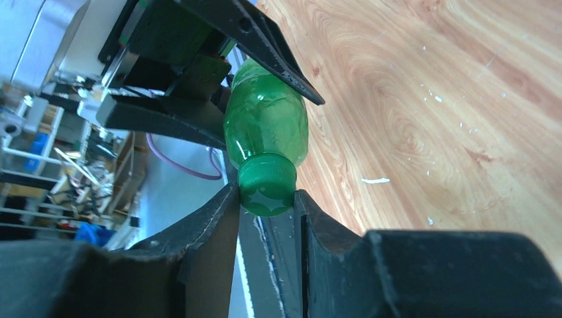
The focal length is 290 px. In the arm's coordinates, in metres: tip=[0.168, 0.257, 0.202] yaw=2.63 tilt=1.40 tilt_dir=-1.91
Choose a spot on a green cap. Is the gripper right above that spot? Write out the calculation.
Green cap: pixel (267, 185)
Going straight down, the gripper lands at: (266, 191)
Offset right in the picture ≈ 0.010 m
Offset up in the picture ≈ -0.001 m
Picture right, in the arm's axes = (cos(yaw), sin(yaw)) = (cos(2.63), sin(2.63)) = (-0.872, 0.490)
Picture up, in the arm's axes = (-sin(yaw), cos(yaw)) = (-0.490, -0.872)
Move = offset right × picture right + offset up × picture up = 0.010 × (-0.872, 0.490) + (-0.001) × (-0.490, -0.872) = (-0.008, 0.006) m
New position = tip + move = (0.168, 0.257) + (-0.008, 0.006) = (0.160, 0.263) m
Distance to move = √((-0.008)² + 0.006²) = 0.010 m
Lined up (within 0.02 m)? 0.010 < 0.02, so yes
